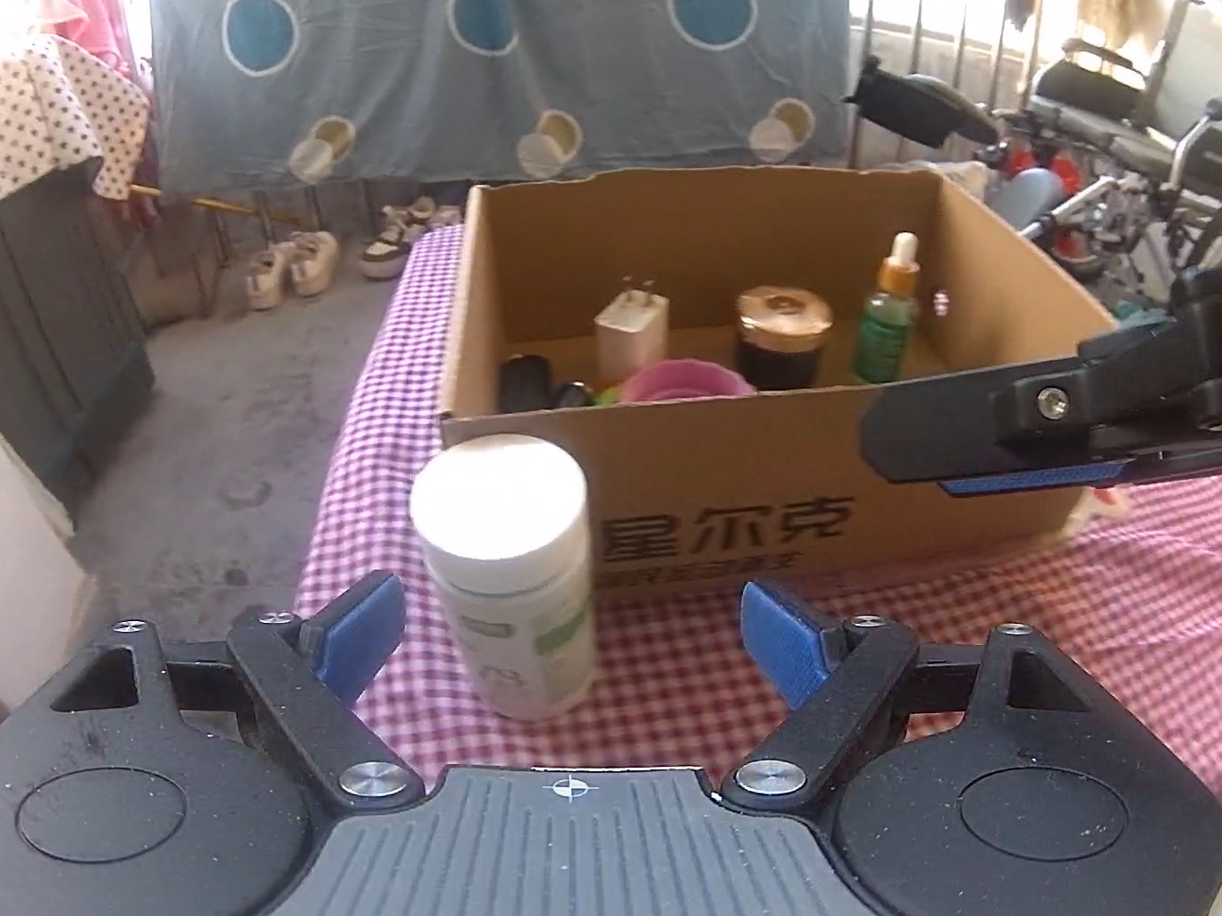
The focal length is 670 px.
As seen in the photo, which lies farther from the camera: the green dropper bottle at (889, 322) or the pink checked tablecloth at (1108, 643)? The green dropper bottle, it's more distant.
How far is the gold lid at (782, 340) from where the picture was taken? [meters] Estimated at 0.360 meters.
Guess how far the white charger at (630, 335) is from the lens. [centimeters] The camera is 35.8 centimeters from the white charger at (630, 335).
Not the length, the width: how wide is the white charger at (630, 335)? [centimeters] 4.1 centimeters or so.
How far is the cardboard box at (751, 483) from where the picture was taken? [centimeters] Close to 23.2 centimeters.
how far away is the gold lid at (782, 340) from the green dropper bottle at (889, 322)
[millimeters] 66 millimeters or so.
